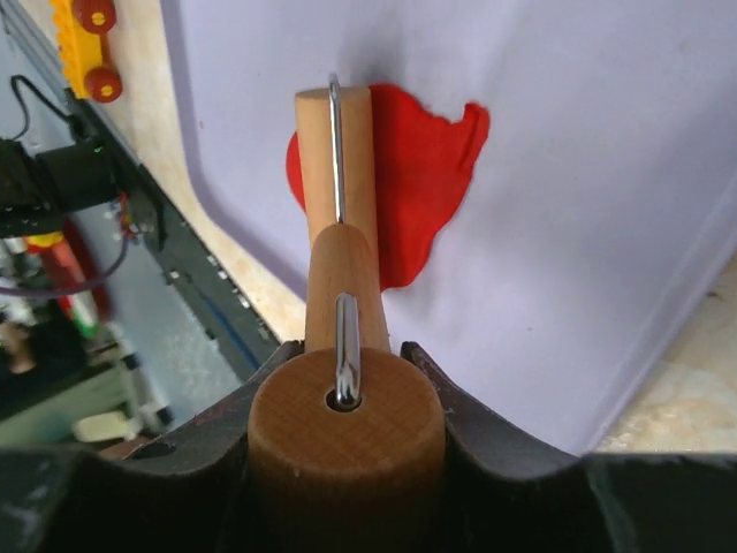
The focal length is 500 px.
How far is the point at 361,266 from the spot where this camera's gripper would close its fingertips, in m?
0.03

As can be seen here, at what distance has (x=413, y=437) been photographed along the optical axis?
7.7 cm

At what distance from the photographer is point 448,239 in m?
0.21

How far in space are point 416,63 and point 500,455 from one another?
0.15 m

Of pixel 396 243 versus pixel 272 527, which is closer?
pixel 272 527

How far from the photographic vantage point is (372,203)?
8.08 inches

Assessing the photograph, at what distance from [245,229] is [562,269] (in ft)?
0.77

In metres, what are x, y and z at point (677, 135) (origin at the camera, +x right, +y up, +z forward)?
(0.082, 0.038, 0.132)

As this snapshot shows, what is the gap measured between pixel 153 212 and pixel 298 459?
447 millimetres

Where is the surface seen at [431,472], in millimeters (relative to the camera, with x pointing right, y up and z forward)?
(9, -29, 73)

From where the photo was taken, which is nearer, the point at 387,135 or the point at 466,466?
the point at 466,466

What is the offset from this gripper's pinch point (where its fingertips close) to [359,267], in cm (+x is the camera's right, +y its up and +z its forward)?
(0.1, 2.4, 1.1)

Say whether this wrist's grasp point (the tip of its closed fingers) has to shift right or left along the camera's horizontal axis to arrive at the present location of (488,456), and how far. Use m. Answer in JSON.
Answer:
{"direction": "right", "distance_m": 0.021}

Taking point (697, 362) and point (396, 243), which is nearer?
point (697, 362)

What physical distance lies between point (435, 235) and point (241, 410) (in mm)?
140

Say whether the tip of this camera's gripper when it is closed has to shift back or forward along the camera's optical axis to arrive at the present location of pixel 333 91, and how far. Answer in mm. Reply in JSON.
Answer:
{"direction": "forward", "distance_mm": 32}

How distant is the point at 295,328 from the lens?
36.2 centimetres

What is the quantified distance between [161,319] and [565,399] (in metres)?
0.55

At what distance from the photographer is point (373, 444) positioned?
2.98 inches

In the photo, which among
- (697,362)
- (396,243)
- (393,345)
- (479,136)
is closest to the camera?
(697,362)

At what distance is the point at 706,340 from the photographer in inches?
5.82

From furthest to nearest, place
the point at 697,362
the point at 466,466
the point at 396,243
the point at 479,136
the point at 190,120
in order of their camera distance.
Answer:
the point at 190,120 → the point at 396,243 → the point at 479,136 → the point at 697,362 → the point at 466,466

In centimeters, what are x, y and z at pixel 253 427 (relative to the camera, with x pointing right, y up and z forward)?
(-1.8, -2.4, 8.0)

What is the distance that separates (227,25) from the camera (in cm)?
26.6

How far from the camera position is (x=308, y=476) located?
72 mm

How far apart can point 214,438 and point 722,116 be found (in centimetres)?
13.7

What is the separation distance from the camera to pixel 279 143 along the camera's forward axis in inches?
10.79
